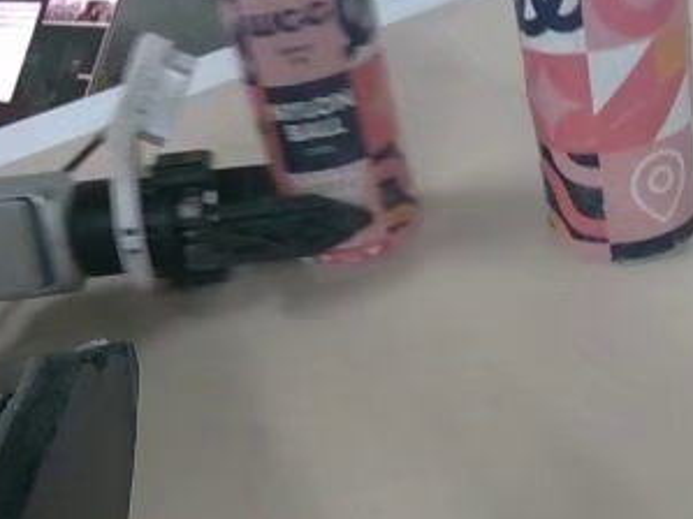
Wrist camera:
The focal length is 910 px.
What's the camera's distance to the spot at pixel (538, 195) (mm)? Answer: About 428 millimetres.
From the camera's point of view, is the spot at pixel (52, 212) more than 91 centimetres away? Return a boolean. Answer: false
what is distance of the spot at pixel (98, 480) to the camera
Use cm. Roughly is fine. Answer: Estimated at 8 centimetres.
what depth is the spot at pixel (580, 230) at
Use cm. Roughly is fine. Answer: The spot at pixel (580, 230) sits about 37 centimetres away.
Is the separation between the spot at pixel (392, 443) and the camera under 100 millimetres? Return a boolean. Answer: false
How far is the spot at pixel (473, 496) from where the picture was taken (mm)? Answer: The camera is 275 millimetres from the spot at pixel (473, 496).
